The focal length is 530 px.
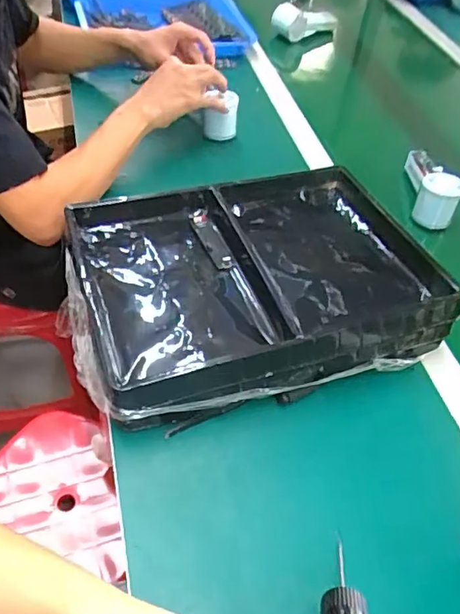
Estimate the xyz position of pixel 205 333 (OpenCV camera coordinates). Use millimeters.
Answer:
(-26, 28, 538)

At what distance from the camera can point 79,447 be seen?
0.80 meters

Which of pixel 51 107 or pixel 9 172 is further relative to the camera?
pixel 51 107

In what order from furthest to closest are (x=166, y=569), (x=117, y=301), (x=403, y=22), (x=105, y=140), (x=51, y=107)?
(x=403, y=22) > (x=51, y=107) > (x=105, y=140) > (x=117, y=301) > (x=166, y=569)

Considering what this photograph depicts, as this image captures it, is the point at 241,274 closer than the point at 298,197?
Yes

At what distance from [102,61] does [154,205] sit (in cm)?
44.2

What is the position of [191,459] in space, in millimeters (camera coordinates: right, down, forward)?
(-36, 142, 481)

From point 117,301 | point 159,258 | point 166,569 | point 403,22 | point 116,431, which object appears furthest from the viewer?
point 403,22

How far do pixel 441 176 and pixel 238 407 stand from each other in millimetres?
463

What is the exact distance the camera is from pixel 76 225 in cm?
62.9

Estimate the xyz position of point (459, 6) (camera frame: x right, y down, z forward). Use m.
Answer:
(0.576, -0.753, 1.420)

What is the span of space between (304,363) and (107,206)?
301 mm

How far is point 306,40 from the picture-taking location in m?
1.20

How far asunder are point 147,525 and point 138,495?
0.03m

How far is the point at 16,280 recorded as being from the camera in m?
0.85

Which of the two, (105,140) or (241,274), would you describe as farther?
(105,140)

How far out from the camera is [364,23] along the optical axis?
59.98 inches

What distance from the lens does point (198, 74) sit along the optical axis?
780mm

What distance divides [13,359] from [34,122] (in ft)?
2.03

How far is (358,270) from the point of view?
24.11 inches

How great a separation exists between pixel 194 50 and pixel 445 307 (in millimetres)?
606

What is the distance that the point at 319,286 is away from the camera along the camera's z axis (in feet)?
1.93

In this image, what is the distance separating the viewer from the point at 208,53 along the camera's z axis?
88.5 centimetres
